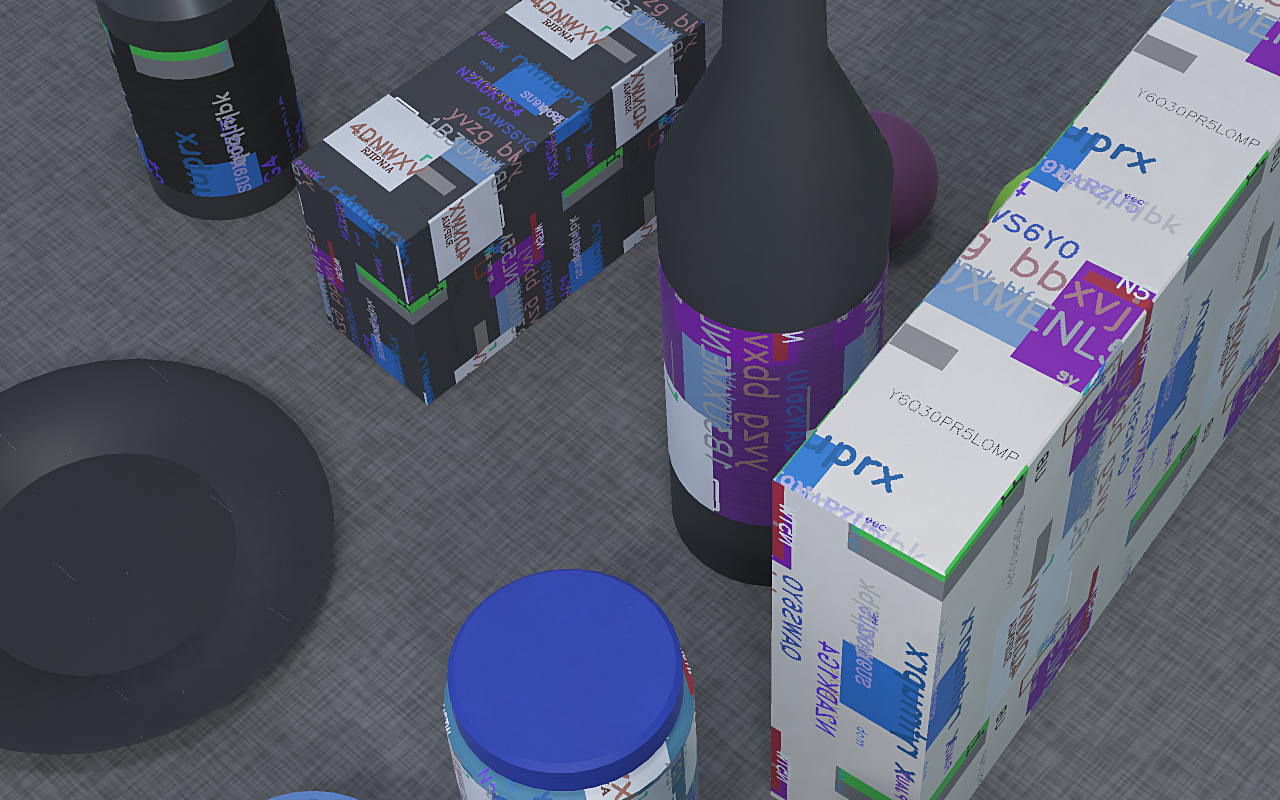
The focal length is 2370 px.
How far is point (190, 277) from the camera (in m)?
0.979
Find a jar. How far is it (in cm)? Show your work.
Position in the image: (570, 694)
Edge pixels: (446, 684), (693, 684)
Span in the image = 693 - 446 = 247 px
Real span ≈ 7.5 cm
Distance = focal length * real span / span in the image = 2370 * 7.5 / 247 = 72.0 cm
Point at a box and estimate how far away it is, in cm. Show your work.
Position in the image: (496, 181)
Edge pixels: (326, 309), (700, 19)
Span in the image = sqrt((700 - 326)^2 + (309 - 19)^2) = 473 px
Real span ≈ 18.7 cm
Distance = focal length * real span / span in the image = 2370 * 18.7 / 473 = 93.7 cm
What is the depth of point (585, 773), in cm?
67.9
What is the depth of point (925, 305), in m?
0.707
